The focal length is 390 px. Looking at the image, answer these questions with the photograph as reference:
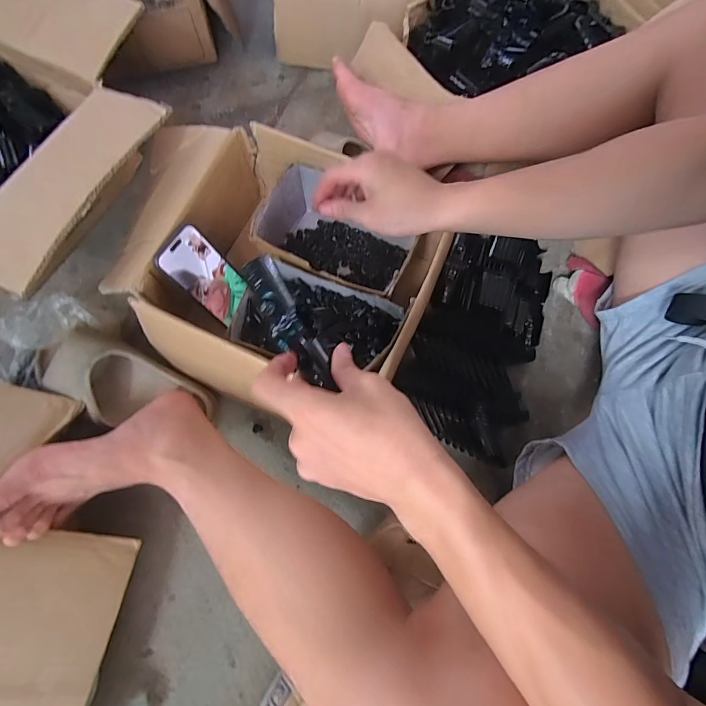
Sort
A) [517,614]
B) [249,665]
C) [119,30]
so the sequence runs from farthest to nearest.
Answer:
[119,30], [249,665], [517,614]

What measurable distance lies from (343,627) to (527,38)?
767mm

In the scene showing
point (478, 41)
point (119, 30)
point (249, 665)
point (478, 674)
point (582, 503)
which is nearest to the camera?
point (478, 674)

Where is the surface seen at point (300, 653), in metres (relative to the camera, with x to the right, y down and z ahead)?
(-0.040, 0.227, 0.293)

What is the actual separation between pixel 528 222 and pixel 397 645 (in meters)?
0.375

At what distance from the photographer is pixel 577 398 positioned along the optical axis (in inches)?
22.27

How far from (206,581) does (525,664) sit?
0.389 meters

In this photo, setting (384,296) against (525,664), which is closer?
(525,664)

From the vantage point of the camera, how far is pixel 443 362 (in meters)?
0.546

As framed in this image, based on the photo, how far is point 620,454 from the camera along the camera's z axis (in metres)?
0.399

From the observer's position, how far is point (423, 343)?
1.811 feet

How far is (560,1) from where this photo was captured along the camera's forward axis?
587mm

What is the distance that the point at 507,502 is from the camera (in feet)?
1.339

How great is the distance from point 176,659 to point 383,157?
60.6 centimetres

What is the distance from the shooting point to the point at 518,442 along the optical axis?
0.541m

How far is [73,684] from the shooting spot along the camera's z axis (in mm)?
388

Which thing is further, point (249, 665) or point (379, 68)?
point (379, 68)

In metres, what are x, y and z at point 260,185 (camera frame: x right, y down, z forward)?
(-0.151, -0.272, 0.631)

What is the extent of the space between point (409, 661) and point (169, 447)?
0.984 feet

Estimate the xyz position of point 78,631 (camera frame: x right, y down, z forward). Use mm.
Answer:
(-281, 285, 399)

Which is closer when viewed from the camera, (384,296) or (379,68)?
(384,296)

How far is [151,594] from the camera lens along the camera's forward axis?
0.473 m

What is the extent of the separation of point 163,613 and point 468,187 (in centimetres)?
59.7
